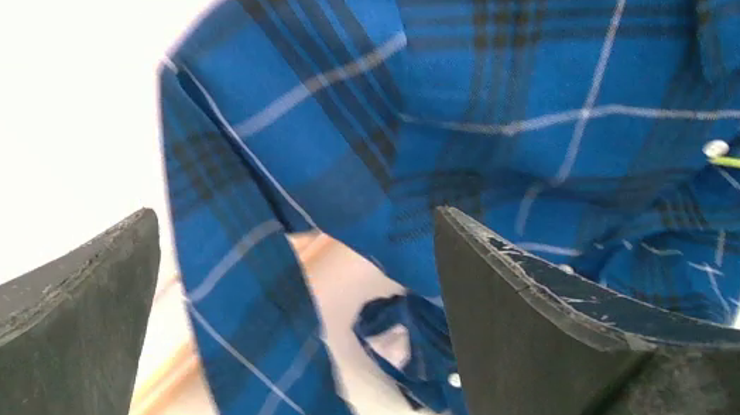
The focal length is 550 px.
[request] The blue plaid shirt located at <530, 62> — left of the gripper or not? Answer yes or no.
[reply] no
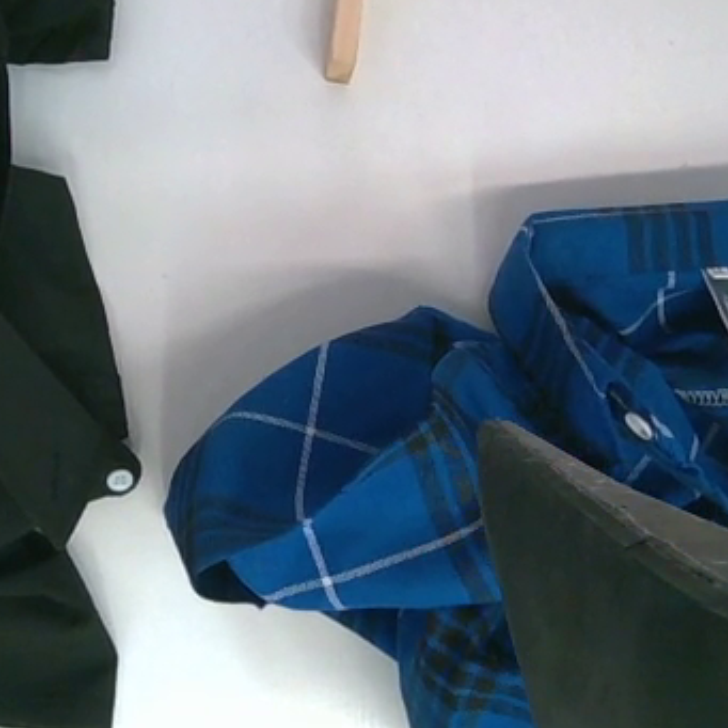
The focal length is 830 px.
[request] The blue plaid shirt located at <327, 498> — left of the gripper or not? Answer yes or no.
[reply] no
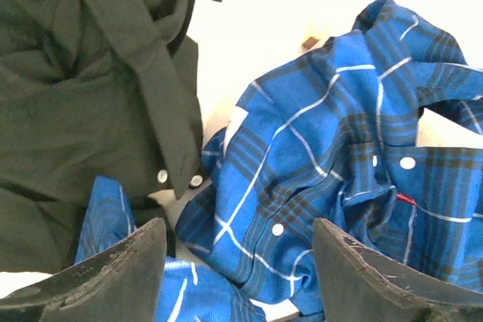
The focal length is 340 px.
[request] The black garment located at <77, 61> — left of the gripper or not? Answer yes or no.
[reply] yes
